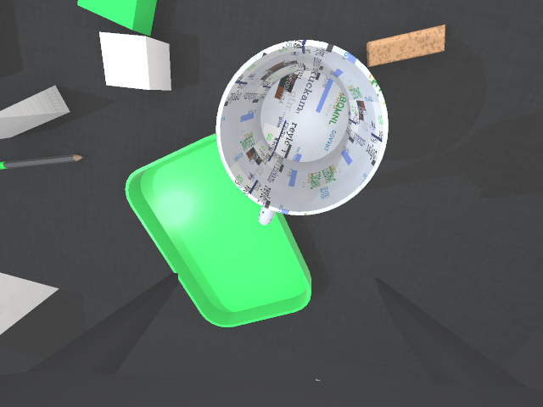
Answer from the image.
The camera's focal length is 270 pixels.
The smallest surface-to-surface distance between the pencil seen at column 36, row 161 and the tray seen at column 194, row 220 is 6.0 cm.
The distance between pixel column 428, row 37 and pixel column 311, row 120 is 10.3 cm.
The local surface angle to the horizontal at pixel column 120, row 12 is 0°.
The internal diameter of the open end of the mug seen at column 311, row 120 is 8.6 cm.
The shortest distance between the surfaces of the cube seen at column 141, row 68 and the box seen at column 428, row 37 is 16.6 cm.
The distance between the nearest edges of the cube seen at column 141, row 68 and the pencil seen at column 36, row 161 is 9.7 cm.
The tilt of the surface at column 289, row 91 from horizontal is 0°.
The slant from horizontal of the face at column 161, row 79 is 90°.
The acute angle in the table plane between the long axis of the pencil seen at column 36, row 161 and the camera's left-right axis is 7°.
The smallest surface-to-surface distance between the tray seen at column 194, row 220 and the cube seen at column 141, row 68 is 5.1 cm.
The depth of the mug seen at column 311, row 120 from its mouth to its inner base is 10.7 cm.
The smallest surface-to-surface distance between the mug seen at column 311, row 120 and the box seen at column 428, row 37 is 2.4 cm.
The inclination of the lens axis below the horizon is 66°.
